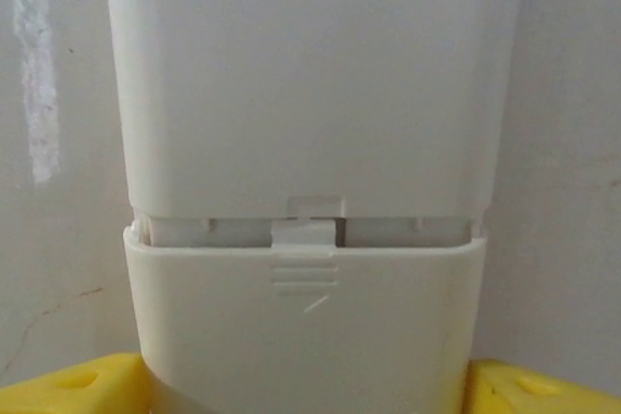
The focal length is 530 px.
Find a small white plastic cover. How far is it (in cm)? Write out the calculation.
Position in the image: (291, 347)
Edge pixels: (139, 336), (468, 346)
Span in pixels = sqrt((468 - 139)^2 + (346 - 336)^2) = 329 px
Physical span ≈ 5.1 cm
Distance = focal length * physical span / span in pixels = 530 * 5.1 / 329 = 8.2 cm
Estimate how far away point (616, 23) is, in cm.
8.3
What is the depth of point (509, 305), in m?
0.101
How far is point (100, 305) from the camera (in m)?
0.098
